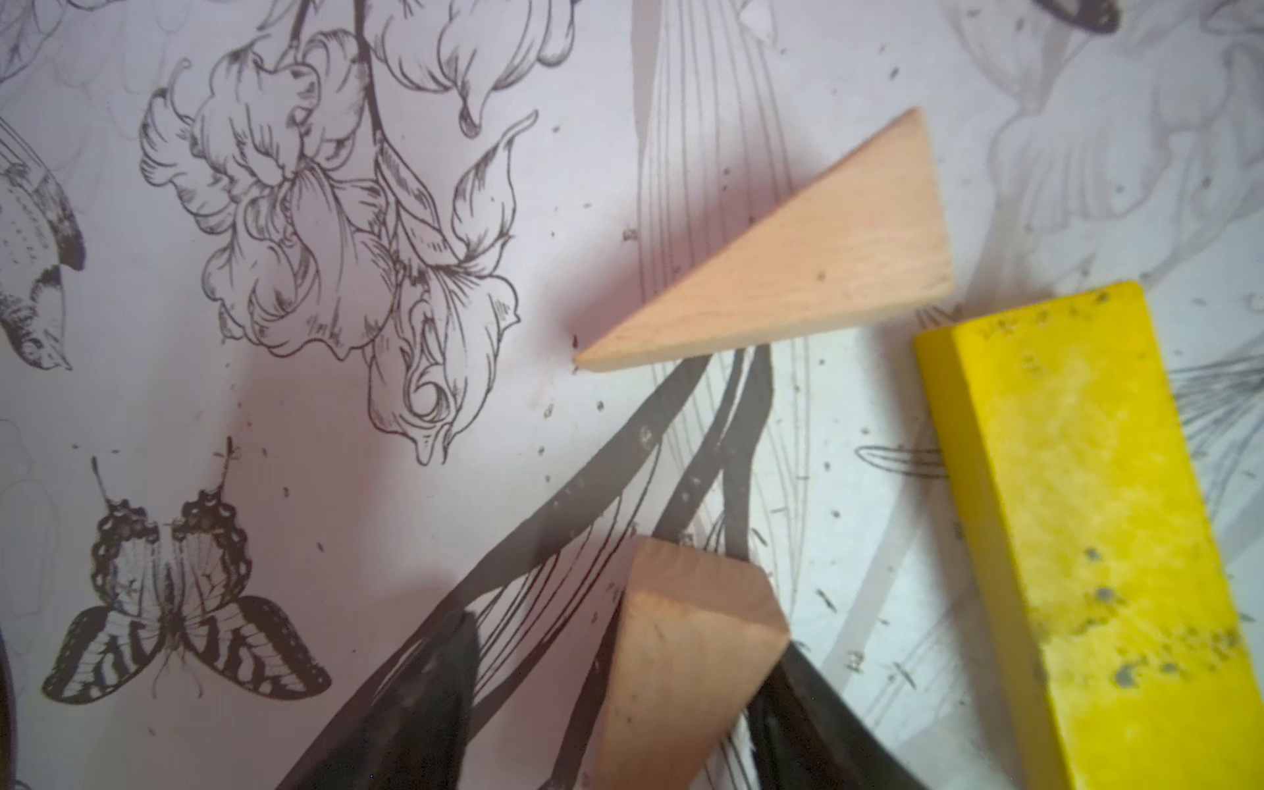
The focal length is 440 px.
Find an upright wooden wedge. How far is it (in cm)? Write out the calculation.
Pixel: (684, 651)
Edges: (612, 662), (755, 692)
Size in the image = √((755 - 612)² + (692 - 662)²) = 146 px
Actual size ≈ 2.4 cm
Depth = focal length × actual size / size in the image = 440 × 2.4 / 146 = 7.2 cm
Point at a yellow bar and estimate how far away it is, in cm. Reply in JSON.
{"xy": [1095, 547], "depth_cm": 7.5}
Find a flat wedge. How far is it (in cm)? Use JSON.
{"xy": [806, 267], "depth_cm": 6.9}
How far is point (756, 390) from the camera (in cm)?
9.8
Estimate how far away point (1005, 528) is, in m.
0.08
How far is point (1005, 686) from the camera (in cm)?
8.8
